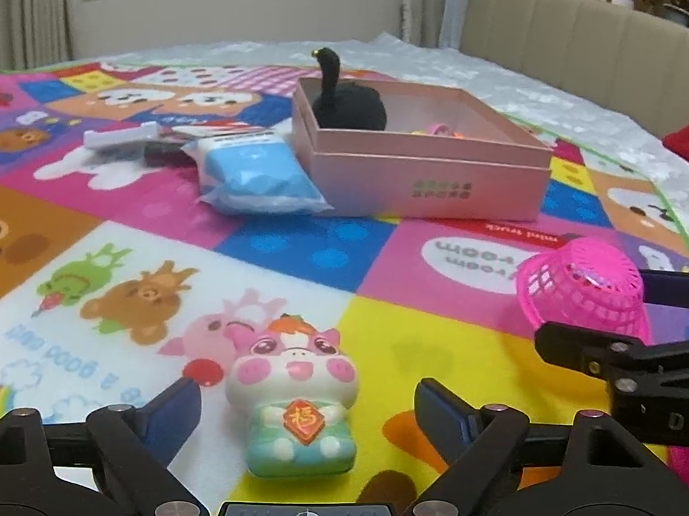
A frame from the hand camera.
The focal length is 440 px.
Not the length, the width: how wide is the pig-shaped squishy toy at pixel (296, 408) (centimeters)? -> roughly 5 centimeters
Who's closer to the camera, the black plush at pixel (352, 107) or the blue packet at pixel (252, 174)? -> Closer: the blue packet
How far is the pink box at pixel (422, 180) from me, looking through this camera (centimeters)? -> Depth: 31 centimeters.
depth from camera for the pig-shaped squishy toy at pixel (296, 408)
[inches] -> Somewhere near 6 inches.
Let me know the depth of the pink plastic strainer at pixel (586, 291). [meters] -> The depth is 0.17 meters.
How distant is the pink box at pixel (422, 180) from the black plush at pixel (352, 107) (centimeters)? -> They're about 12 centimeters apart.
